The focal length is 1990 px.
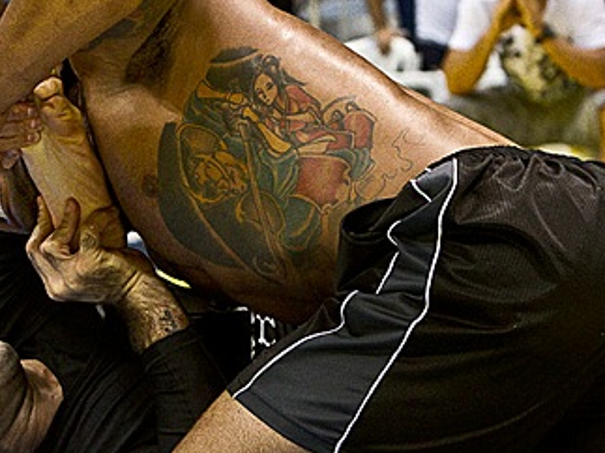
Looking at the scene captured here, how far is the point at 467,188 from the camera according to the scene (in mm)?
2661

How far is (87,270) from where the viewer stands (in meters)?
2.95

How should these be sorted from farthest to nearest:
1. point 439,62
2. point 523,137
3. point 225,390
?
point 439,62 > point 523,137 > point 225,390

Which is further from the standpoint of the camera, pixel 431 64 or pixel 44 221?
pixel 431 64

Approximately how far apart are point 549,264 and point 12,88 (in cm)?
77

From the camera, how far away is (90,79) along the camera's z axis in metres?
2.88

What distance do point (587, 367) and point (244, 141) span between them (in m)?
0.60

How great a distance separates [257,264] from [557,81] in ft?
16.0

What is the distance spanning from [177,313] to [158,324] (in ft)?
0.11

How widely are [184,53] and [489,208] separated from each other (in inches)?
20.7

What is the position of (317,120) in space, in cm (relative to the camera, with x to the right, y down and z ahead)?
(2, -15, 284)

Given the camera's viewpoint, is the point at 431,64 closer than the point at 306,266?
No

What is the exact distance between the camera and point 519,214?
2.62 meters

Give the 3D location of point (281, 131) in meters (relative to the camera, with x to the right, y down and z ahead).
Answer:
(-0.03, -0.14, 2.85)

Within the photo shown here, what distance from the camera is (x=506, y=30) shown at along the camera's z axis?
7632 mm

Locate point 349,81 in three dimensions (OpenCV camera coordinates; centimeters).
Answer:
(7, -21, 287)

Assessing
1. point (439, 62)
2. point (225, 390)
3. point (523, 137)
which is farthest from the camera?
point (439, 62)

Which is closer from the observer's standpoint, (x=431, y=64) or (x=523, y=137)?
(x=523, y=137)

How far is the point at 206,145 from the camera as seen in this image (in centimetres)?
288

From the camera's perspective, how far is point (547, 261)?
102 inches

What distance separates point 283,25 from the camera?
2911mm

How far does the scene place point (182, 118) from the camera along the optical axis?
9.44ft

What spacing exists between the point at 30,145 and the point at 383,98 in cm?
52
